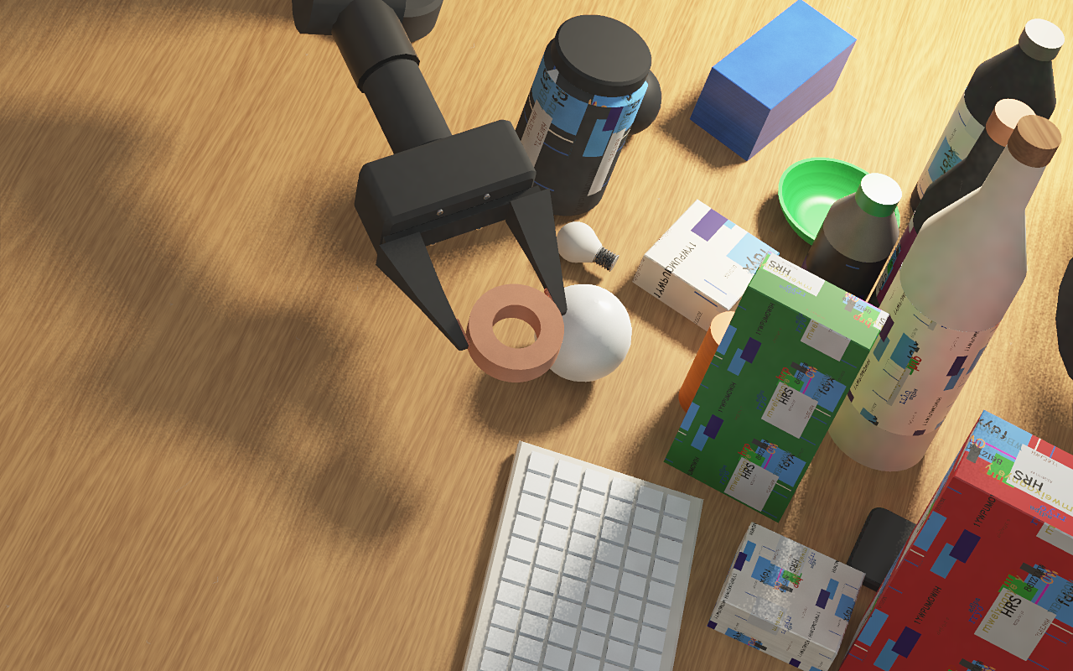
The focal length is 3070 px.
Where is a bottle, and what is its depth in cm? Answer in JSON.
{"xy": [857, 236], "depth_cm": 215.1}
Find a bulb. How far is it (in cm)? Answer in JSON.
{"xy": [583, 246], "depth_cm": 216.6}
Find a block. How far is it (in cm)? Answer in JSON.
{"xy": [772, 79], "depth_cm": 228.7}
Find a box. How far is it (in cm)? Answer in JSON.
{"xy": [701, 265], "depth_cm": 217.5}
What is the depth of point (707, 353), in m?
2.080
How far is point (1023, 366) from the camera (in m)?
2.239
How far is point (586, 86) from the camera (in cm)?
211.7
